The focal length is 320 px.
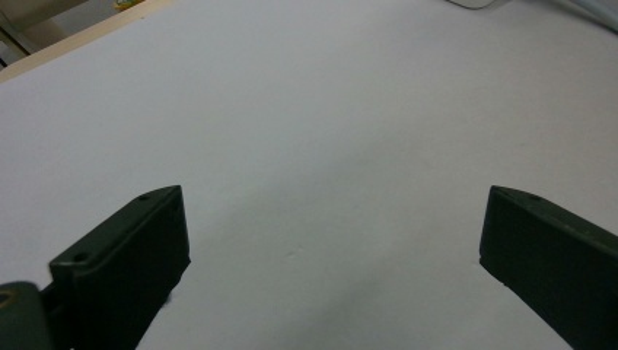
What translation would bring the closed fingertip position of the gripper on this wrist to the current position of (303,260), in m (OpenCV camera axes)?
(-0.012, 0.037, 0.053)

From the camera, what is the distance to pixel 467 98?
8.07 inches

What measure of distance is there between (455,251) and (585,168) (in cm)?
8.5

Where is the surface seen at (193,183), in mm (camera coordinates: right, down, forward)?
(-77, 5, 210)

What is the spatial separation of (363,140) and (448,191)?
0.06 m

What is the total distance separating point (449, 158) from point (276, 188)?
104 mm

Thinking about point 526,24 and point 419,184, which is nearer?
point 419,184

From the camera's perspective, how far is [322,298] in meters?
0.15

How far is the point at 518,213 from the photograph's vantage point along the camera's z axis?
0.255 ft

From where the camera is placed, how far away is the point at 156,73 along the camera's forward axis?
29.0 centimetres

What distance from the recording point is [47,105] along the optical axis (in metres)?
0.29

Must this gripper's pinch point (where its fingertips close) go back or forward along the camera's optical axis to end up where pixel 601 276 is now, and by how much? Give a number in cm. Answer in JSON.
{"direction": "back", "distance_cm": 5.1}

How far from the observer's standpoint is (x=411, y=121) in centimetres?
20.4

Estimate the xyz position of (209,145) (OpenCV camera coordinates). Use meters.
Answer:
(-0.072, -0.022, 0.227)

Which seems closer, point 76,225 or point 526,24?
point 76,225

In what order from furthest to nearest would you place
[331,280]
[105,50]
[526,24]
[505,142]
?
[105,50] > [526,24] > [505,142] > [331,280]

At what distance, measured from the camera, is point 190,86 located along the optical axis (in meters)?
0.27

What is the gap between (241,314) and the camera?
0.16 metres

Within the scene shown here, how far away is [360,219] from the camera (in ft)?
0.57

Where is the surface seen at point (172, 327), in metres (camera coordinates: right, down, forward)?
(-0.070, 0.078, 0.160)

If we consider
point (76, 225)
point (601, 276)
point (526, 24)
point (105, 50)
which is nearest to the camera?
point (601, 276)

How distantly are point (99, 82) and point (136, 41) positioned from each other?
0.06 m

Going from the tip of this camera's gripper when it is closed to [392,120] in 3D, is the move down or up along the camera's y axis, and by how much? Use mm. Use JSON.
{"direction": "up", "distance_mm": 43}

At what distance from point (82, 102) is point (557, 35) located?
38.8 cm

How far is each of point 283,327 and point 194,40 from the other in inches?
10.93

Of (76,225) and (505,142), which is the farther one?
(76,225)

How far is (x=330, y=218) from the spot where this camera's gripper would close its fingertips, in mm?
66
